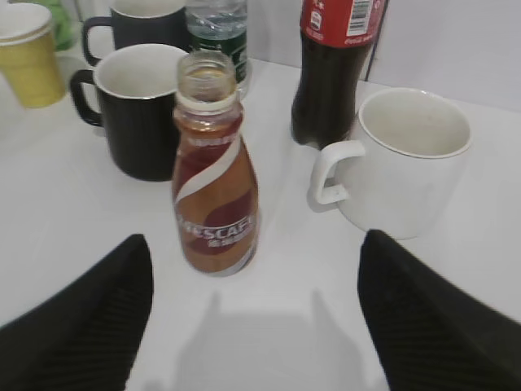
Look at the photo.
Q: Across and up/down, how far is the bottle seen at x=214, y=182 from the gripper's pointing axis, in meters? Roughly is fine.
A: 0.02 meters to the left, 0.02 meters down
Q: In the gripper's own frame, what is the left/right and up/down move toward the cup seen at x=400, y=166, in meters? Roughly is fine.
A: 0.10 meters to the right, 0.03 meters down
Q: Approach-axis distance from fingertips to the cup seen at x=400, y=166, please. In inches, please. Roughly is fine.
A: Approx. 6 inches
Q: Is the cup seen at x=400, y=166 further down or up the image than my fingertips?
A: Up
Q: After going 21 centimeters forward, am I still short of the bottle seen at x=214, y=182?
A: Nope
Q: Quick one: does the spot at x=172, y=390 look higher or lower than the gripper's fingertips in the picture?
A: Lower
